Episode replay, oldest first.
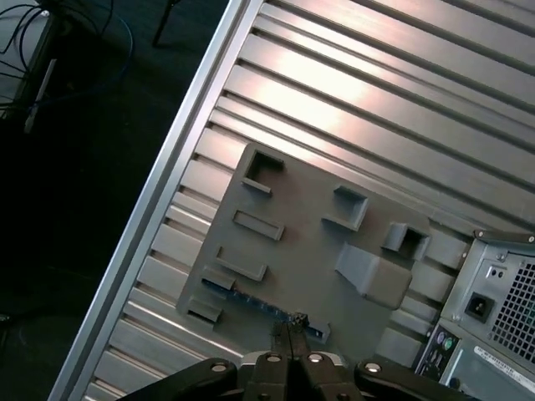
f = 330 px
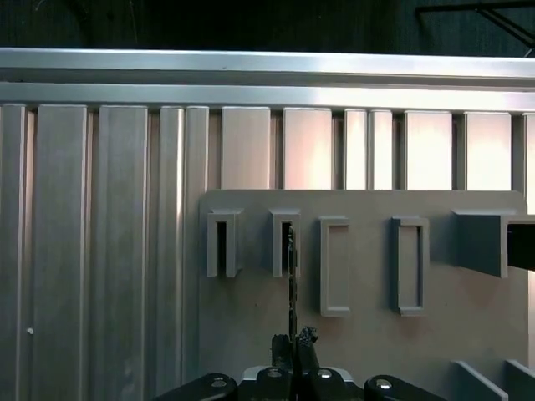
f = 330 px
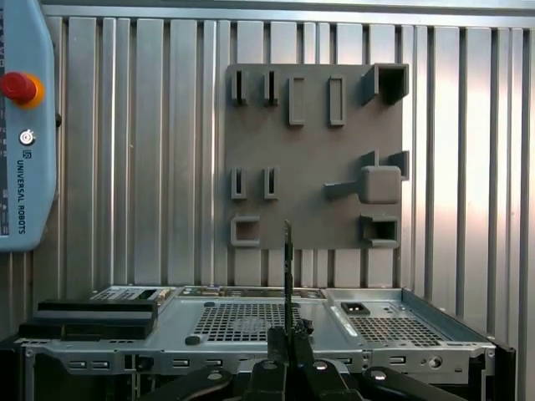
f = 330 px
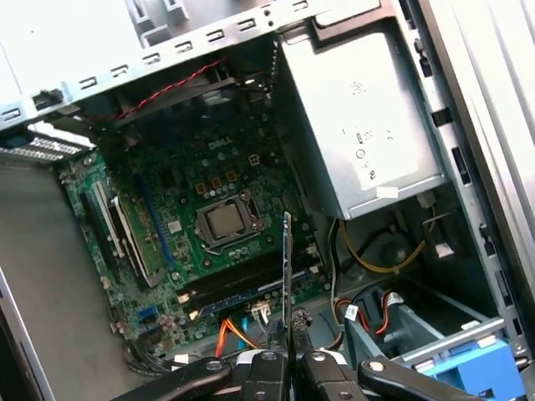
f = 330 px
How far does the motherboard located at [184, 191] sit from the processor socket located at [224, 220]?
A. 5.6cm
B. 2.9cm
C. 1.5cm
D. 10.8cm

A

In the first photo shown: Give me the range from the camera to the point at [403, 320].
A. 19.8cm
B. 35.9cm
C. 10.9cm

B

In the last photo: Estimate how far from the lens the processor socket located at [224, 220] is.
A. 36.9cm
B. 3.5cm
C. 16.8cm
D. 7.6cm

A

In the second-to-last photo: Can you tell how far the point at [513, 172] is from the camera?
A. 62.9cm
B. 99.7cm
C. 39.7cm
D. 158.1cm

C

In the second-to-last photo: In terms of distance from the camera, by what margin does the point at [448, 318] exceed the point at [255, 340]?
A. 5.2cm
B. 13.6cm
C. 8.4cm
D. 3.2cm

A

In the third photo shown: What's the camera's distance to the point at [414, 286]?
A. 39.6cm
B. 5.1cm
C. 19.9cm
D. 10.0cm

A

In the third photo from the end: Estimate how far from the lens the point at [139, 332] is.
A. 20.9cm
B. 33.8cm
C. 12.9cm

A

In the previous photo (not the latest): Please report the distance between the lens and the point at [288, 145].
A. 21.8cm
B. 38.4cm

B

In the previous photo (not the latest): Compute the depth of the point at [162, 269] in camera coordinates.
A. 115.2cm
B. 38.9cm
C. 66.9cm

B

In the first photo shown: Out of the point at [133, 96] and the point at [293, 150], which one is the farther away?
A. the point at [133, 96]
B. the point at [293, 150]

A

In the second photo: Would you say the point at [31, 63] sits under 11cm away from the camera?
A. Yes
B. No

B

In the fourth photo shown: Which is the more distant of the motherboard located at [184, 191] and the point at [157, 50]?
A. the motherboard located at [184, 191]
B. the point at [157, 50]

A

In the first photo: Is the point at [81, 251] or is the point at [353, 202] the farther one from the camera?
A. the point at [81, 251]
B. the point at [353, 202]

A

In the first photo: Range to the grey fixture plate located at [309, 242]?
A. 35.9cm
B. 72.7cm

A

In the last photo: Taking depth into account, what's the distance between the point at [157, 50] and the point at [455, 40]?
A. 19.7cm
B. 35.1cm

A

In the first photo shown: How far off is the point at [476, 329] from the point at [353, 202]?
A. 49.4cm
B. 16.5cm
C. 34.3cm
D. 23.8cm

B

